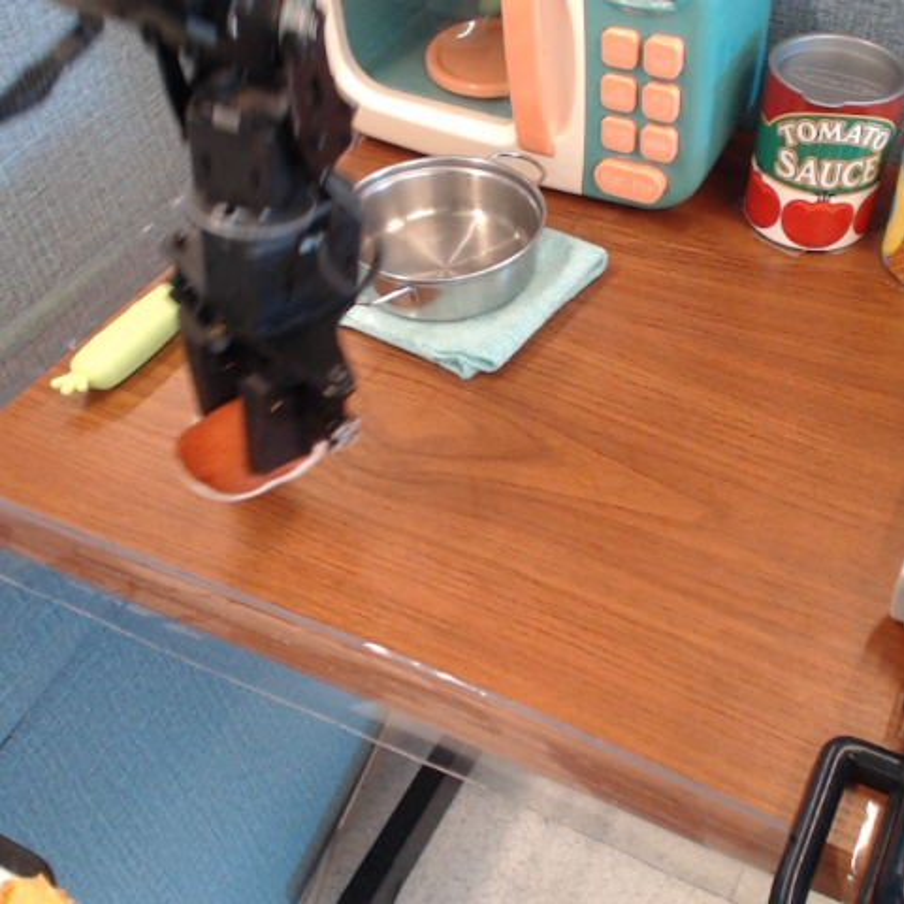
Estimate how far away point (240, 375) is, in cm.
43.0
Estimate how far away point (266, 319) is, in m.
0.382
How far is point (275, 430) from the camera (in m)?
0.395
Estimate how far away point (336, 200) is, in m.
0.375
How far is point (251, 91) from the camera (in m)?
0.346
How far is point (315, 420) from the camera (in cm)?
38.7
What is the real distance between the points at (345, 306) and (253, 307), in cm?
3.8
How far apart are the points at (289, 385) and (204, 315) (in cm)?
5.0
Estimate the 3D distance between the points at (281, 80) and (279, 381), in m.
0.099
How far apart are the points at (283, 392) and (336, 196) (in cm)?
6.8
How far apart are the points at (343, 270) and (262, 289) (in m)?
0.032
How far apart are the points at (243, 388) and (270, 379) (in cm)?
4.8
